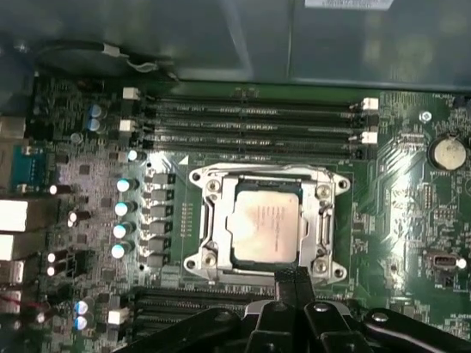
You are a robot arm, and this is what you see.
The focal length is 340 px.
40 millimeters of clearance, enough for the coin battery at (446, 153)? Yep
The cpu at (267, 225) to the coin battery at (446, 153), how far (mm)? 121 millimeters
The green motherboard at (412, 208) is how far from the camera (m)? 0.217 meters
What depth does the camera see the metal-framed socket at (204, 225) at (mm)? 213 millimeters
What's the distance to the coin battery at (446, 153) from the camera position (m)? 0.213 meters
